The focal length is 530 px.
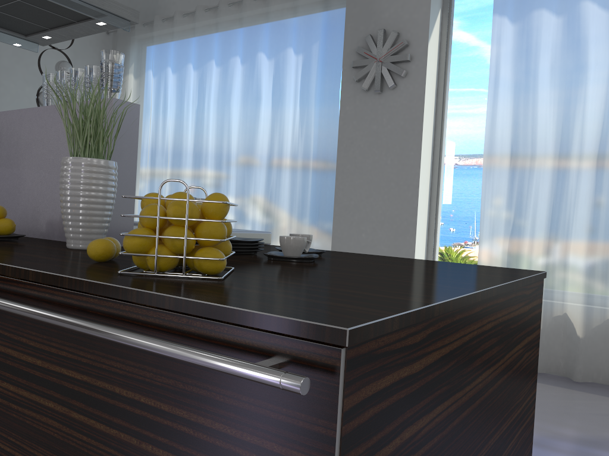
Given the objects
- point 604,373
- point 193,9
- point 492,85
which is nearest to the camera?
point 604,373

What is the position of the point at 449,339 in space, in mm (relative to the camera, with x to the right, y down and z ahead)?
(247, 190, 896)

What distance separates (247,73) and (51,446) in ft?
15.1

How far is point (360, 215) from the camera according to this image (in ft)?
14.2

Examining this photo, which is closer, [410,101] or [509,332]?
[509,332]

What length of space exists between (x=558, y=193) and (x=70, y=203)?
320 centimetres

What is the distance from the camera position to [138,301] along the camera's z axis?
77 centimetres

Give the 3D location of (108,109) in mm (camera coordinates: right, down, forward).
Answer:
(-588, -356, 1583)

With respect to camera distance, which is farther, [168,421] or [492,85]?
[492,85]

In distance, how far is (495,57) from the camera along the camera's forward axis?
3856mm

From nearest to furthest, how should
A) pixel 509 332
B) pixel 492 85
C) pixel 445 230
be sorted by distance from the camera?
pixel 509 332 < pixel 492 85 < pixel 445 230

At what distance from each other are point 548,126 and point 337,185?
166 cm

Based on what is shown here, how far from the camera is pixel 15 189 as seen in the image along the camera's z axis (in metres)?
1.87

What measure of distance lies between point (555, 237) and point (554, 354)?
799 millimetres

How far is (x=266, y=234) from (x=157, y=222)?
130 centimetres

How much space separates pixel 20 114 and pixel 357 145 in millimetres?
2897

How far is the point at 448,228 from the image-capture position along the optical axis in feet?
13.8

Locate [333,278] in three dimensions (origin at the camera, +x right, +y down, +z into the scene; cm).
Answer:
(6, 10, 109)

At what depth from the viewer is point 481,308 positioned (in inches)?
41.4

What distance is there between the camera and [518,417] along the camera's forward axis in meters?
1.44

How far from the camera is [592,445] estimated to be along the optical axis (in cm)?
245

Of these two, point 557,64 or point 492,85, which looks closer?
point 557,64

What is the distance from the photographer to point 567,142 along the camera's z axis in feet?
11.7
